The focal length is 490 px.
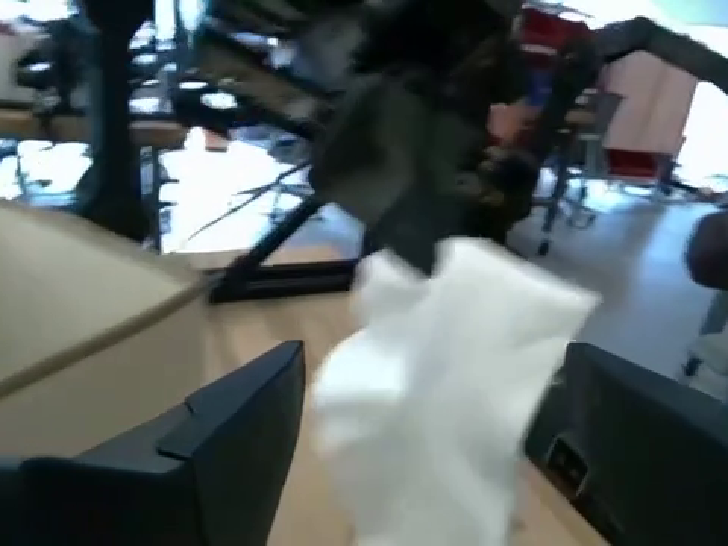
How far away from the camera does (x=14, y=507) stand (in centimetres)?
3.6

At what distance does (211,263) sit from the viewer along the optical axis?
0.708 metres

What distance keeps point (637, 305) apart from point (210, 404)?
2908mm

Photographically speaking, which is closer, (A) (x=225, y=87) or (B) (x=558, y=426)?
(A) (x=225, y=87)

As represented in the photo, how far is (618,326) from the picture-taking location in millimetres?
2324

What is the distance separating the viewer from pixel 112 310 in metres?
0.359

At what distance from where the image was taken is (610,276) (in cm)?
287.0

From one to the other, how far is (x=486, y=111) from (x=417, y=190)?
2.93 inches

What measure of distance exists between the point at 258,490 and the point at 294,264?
67.0cm

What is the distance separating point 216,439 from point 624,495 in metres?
0.065

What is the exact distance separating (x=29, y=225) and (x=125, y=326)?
201mm

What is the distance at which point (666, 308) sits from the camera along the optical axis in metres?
2.572

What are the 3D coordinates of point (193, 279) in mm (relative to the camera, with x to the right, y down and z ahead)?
(-103, 4, 303)

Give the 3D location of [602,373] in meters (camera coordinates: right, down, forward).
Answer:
(0.042, 0.018, 0.083)

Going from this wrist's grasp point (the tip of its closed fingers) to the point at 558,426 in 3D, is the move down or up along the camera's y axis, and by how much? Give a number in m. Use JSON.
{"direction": "down", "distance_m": 0.132}

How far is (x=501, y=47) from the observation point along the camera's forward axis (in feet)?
0.735

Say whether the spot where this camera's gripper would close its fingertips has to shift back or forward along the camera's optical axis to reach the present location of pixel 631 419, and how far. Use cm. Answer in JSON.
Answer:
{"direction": "back", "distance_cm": 3.4}

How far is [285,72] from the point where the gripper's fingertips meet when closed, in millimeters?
142

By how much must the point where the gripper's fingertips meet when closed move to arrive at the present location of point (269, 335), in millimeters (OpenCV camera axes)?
(-130, 57, 494)

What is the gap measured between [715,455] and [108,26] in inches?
22.67

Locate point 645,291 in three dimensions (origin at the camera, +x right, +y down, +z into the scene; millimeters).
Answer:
(1611, 109, 2722)

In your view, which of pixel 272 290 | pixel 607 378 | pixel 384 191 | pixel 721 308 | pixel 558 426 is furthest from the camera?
pixel 721 308

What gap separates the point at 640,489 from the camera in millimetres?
73

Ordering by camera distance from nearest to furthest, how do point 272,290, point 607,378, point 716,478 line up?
1. point 716,478
2. point 607,378
3. point 272,290

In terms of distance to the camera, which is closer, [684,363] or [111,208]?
[111,208]

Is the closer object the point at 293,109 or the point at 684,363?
the point at 293,109

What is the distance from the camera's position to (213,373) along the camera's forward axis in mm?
527
